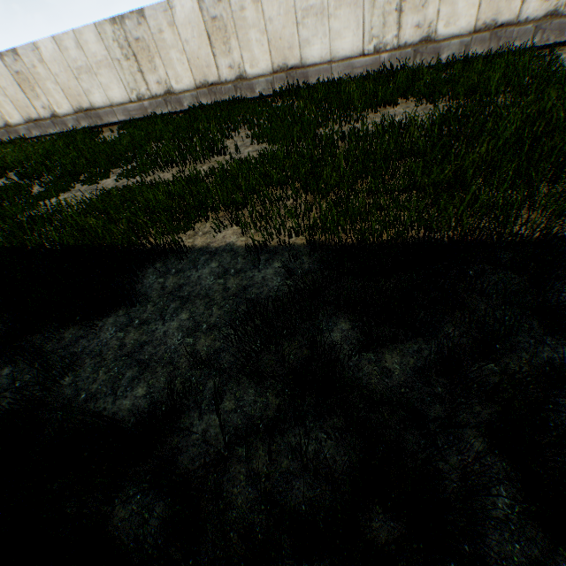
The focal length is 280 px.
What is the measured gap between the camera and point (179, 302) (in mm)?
3807

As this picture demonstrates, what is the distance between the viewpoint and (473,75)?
8188mm

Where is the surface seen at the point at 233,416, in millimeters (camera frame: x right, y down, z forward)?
(-450, 1207, 2549)

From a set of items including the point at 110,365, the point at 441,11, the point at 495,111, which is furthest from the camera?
the point at 441,11

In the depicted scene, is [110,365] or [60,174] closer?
[110,365]

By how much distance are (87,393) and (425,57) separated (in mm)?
14215

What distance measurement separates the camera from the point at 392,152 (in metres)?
5.31

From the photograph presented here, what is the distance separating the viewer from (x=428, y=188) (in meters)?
4.35

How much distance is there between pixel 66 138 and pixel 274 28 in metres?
10.6

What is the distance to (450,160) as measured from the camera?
462 centimetres

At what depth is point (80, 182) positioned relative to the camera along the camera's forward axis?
860cm

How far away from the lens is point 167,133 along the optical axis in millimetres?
9484

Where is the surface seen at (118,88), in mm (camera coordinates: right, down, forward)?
(-7977, -9389, 13688)

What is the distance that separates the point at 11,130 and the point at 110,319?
822 inches

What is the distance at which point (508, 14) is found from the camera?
938 centimetres

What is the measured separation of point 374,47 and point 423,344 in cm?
1252

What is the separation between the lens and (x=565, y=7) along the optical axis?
9016 millimetres

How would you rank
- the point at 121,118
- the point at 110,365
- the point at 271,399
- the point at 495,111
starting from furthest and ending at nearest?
the point at 121,118 → the point at 495,111 → the point at 110,365 → the point at 271,399

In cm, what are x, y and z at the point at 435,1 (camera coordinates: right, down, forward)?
(513, -947, 952)

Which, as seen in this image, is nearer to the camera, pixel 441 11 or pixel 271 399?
pixel 271 399

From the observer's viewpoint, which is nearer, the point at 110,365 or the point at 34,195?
the point at 110,365

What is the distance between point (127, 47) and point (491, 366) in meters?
17.2

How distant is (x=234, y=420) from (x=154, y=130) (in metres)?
11.0
